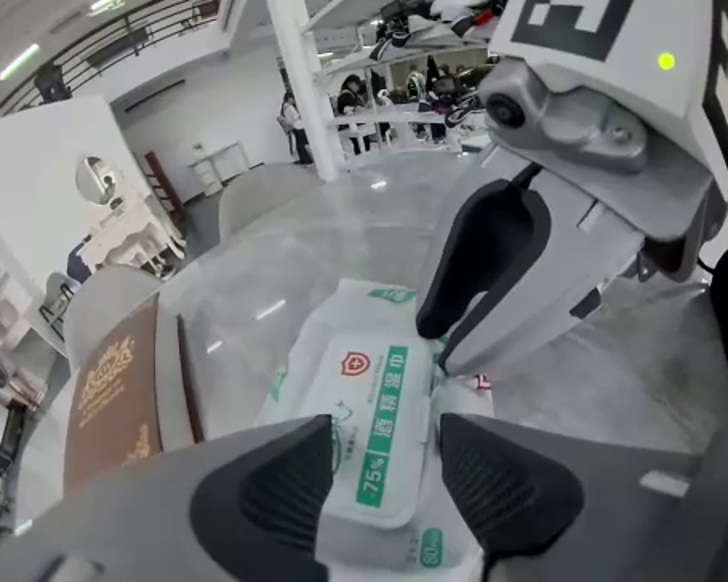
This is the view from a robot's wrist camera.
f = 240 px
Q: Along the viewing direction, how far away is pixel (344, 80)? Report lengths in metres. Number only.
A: 2.730
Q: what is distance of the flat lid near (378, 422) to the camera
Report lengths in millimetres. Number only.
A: 106
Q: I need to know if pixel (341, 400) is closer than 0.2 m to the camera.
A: Yes.
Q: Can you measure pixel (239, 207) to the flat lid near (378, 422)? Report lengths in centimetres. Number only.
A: 68.6
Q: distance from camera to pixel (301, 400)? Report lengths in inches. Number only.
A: 5.1
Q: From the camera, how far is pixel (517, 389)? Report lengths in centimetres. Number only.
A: 13.5
